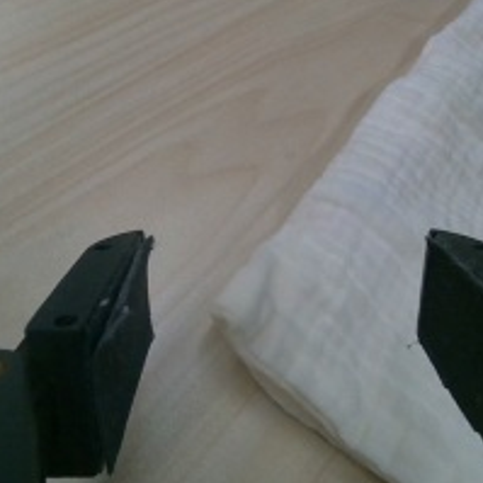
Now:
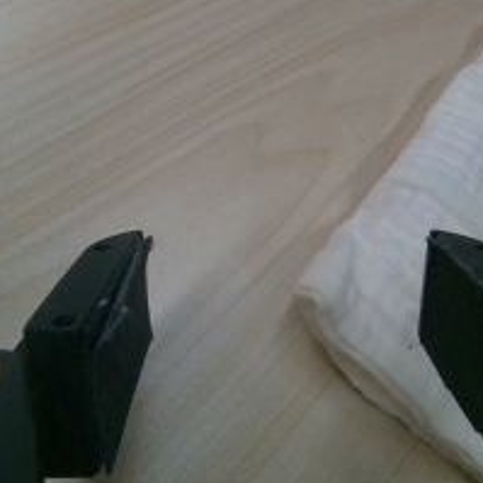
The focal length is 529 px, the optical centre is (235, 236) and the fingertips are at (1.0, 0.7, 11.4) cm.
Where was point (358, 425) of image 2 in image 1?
[277, 438]
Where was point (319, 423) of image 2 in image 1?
[238, 438]
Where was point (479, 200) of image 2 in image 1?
[398, 212]
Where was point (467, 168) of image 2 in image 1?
[387, 182]
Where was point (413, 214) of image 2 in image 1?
[333, 229]
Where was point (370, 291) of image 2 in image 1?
[286, 308]
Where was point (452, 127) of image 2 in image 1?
[376, 141]
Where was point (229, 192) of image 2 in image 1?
[157, 212]
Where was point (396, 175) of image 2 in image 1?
[319, 191]
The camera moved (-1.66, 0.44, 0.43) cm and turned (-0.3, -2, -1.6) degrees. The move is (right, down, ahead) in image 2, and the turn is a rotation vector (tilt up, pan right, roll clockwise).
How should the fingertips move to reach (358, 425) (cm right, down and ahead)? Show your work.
Same point in image 1: (277, 438)
Lens distortion: small
Without the rotation = (277, 438) rotated by (0.3, 2, 1.6) degrees = (290, 437)
Shift in x = 290 − 358 = -68 px
Pixels from centre = 290 − 235 = 55 px
Depth = (focal length × move right − pixels from centre × move ahead) / shift = (529 × (-1.66) − 55 × 0.43) / (-68) = (-878.14 − 23.65) / (-68) = -901.79 / (-68) = 13.3 cm
Right of the camera = (x − centre x) × depth / focal length = (358 − 235) × 13.3 / 529 = 3.1 cm
Down from the camera = (y − centre y) × depth / focal length = (425 − 236) × 13.3 / 529 = 4.8 cm
Offset = (right, down, depth) − fingertips = (3.1, 4.8, 13.3) − (1.0, 0.7, 11.4) = (2.1, 4.1, 1.9) cm
Would the fingertips close on that exact spot? no
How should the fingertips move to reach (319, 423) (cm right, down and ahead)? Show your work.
Same point in image 1: (238, 438)
Lens distortion: small
Without the rotation = (238, 438) rotated by (0.3, 2, 1.6) degrees = (251, 435)
Shift in x = 251 − 319 = -68 px
Pixels from centre = 251 − 235 = 16 px
Depth = (focal length × move right − pixels from centre × move ahead) / shift = (529 × (-1.66) − 16 × 0.43) / (-68) = (-878.14 − 6.88) / (-68) = -885.02 / (-68) = 13.0 cm
Right of the camera = (x − centre x) × depth / focal length = (319 − 235) × 13.0 / 529 = 2.1 cm
Down from the camera = (y − centre y) × depth / focal length = (423 − 236) × 13.0 / 529 = 4.6 cm
Offset = (right, down, depth) − fingertips = (2.1, 4.6, 13.0) − (1.0, 0.7, 11.4) = (1.1, 3.9, 1.6) cm
Would the fingertips close on that exact spot? no
